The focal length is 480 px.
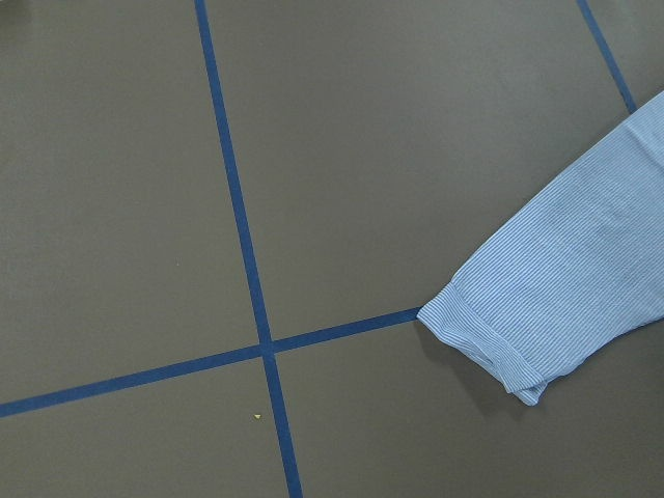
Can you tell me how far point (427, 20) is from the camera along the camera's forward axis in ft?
1.643

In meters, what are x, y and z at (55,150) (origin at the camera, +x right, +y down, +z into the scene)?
(-0.253, -0.092, 0.440)

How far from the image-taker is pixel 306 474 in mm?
374

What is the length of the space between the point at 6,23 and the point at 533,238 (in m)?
0.550

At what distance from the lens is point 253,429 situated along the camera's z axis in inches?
15.03

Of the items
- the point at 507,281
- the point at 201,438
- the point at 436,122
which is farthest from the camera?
the point at 436,122

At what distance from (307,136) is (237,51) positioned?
0.117m

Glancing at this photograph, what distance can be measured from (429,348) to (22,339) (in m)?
0.334

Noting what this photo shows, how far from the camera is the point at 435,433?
1.270 feet

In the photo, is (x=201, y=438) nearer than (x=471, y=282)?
Yes

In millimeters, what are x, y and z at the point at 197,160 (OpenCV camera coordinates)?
(-124, -84, 444)

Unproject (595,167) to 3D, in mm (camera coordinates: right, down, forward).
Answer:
(249, -80, 458)

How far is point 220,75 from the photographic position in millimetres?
471

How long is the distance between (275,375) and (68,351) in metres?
0.169

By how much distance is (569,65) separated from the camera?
49.3cm

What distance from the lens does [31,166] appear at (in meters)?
0.435

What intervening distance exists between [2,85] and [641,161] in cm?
61.4

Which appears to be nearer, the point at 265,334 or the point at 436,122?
the point at 265,334

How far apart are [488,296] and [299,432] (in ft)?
0.640

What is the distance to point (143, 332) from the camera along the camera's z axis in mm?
398

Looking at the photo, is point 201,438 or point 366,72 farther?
point 366,72

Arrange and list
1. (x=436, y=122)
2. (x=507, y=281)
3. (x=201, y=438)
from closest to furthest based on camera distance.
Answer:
(x=201, y=438) → (x=507, y=281) → (x=436, y=122)

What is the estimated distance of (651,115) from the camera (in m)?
0.473
